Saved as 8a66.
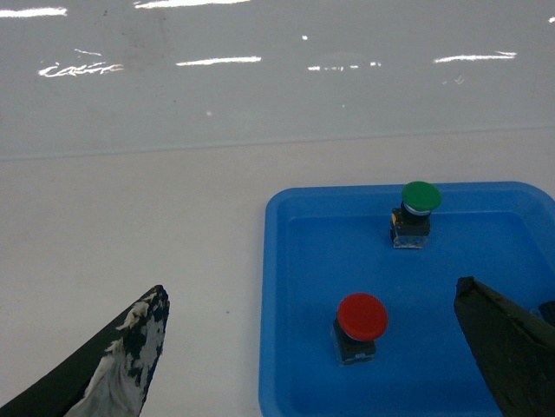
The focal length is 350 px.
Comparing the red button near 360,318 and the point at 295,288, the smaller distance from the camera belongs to the red button near 360,318.
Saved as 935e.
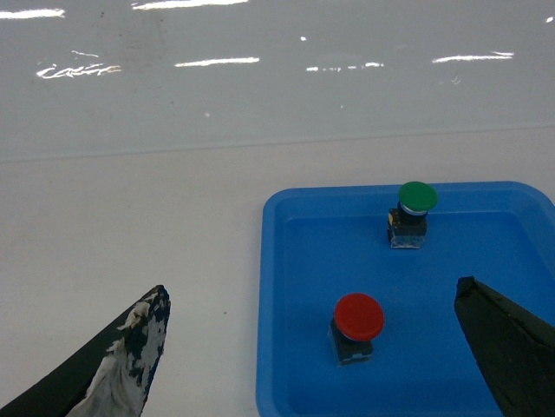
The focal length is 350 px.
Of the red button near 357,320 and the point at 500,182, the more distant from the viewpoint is the point at 500,182.
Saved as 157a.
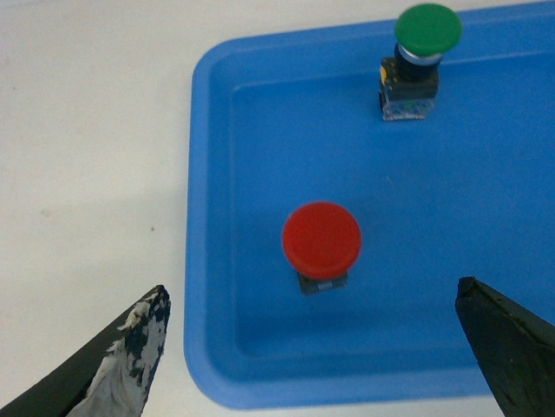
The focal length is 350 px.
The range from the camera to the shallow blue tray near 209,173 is 238 millimetres.
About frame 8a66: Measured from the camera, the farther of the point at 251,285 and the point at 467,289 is the point at 251,285.
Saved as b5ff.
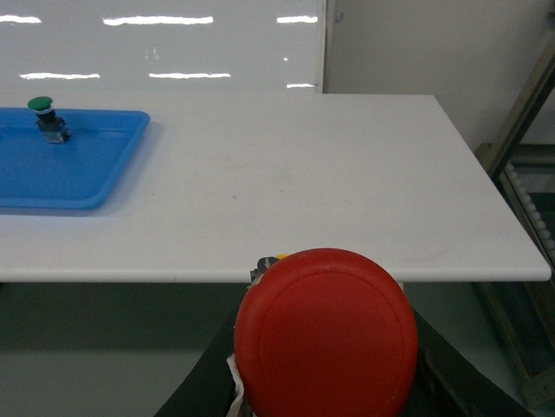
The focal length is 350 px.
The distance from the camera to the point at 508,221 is 525 millimetres.
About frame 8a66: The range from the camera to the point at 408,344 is 321 millimetres.
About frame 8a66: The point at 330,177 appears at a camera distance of 477 millimetres.
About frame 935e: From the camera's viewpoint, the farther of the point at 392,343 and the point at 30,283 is the point at 30,283.
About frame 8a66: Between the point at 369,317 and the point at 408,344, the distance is 86 millimetres.
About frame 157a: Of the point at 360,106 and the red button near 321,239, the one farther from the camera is the point at 360,106.
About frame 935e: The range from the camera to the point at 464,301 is 100 millimetres.
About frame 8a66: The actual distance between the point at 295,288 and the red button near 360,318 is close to 111 millimetres.
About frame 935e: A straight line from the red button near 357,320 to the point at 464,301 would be 172 millimetres long.
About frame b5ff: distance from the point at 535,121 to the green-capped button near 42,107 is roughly 1458 millimetres
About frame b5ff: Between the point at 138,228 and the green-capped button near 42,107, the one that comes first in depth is the point at 138,228.
